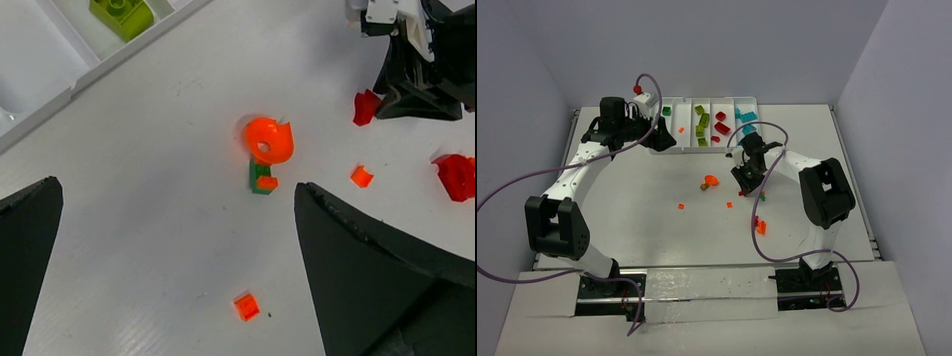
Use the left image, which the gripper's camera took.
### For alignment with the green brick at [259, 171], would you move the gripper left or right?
Pretty sure it's right.

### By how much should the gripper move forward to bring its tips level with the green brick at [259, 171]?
Around 13.5 centimeters to go.

